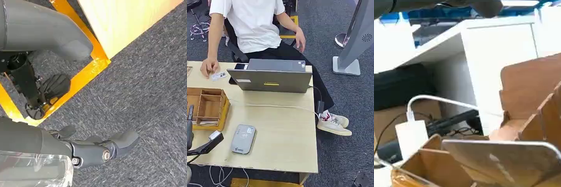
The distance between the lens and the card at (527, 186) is 8.6 centimetres.
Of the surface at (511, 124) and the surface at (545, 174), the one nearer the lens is the surface at (545, 174).
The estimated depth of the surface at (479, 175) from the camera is 10.3 centimetres.
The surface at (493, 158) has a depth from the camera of 8.6 centimetres.
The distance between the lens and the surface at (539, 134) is 18.3 centimetres.
